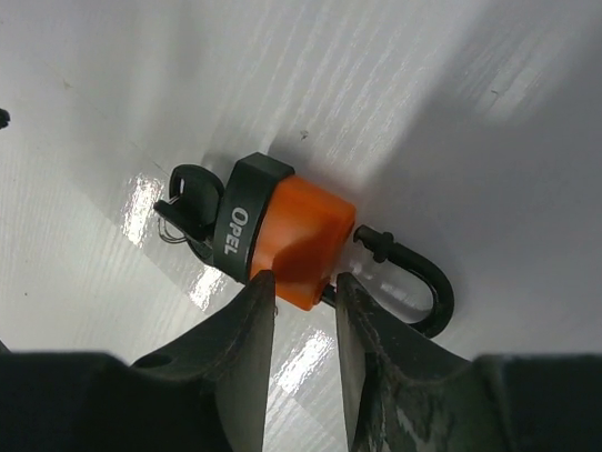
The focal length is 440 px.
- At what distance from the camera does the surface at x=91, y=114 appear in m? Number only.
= 0.207
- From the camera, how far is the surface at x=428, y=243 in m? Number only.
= 0.146
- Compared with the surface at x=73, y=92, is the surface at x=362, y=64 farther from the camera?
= no
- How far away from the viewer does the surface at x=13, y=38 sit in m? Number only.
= 0.217
